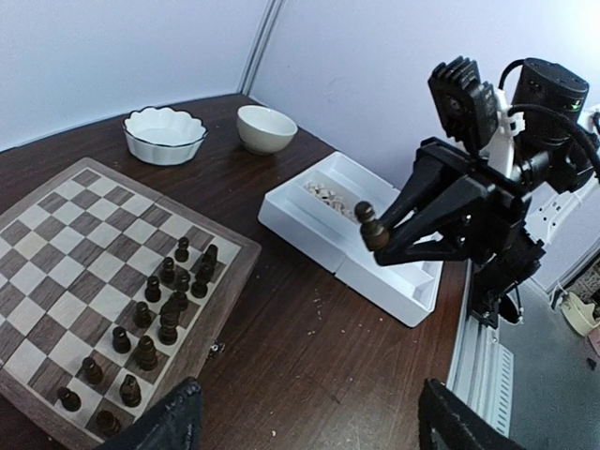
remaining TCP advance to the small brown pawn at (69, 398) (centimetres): 3.4
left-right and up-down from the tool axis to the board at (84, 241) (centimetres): left 23.6, down 3.2
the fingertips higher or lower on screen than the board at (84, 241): lower
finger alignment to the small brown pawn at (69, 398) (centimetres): left 17.5, down 8.9
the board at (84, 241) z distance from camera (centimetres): 27.2
